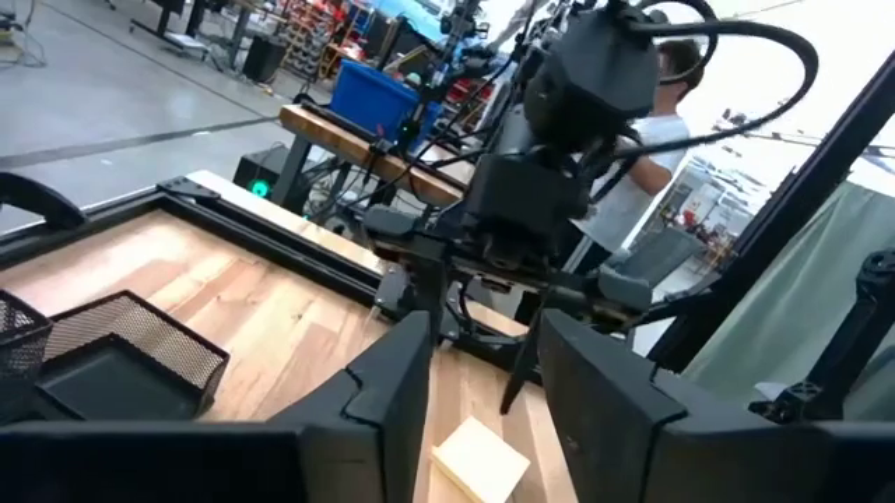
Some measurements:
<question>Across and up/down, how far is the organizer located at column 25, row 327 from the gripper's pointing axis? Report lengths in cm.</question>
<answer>23.9 centimeters to the left; 6.3 centimeters down.</answer>
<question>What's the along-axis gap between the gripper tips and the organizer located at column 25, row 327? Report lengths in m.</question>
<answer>~0.116 meters.</answer>
